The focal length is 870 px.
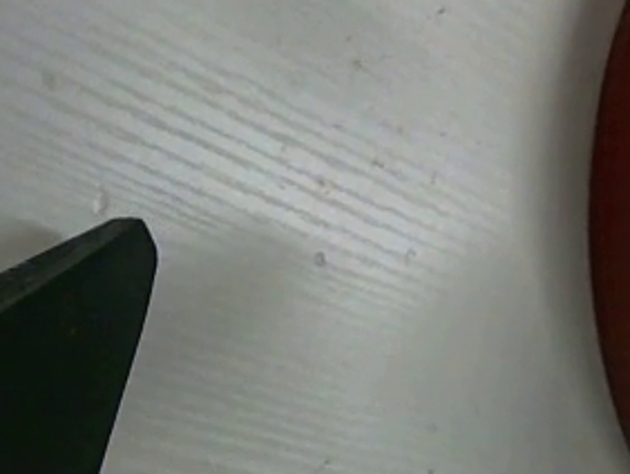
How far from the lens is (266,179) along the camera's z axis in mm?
190

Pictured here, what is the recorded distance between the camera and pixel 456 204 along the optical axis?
0.21 m

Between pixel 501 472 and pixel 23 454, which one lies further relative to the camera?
pixel 501 472

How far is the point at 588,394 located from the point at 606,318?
22 millimetres

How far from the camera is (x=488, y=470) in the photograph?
0.22 metres

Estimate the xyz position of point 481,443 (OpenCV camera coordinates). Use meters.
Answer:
(0.042, 0.051, 0.219)

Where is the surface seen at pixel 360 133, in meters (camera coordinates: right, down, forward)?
(0.011, -0.024, 0.200)

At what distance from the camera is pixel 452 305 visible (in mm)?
213

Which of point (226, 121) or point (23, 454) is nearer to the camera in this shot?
point (23, 454)

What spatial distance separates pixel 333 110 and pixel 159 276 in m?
0.05

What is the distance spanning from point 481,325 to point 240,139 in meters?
0.08

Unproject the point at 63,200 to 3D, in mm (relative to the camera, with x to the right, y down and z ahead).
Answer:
(-46, -7, 170)

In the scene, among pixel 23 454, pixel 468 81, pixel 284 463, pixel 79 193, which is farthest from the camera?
pixel 468 81

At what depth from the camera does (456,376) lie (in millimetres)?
215

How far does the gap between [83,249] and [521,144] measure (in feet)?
0.41

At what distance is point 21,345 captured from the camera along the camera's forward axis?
0.376 ft

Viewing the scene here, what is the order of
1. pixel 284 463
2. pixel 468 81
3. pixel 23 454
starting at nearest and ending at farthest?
1. pixel 23 454
2. pixel 284 463
3. pixel 468 81

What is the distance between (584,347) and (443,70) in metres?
0.09

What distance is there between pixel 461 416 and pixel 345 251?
0.05m

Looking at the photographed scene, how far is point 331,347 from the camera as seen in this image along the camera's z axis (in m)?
0.20

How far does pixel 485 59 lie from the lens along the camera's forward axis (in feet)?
0.71

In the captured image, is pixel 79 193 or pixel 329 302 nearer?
pixel 79 193

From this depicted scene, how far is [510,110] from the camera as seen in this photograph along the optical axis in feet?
0.72
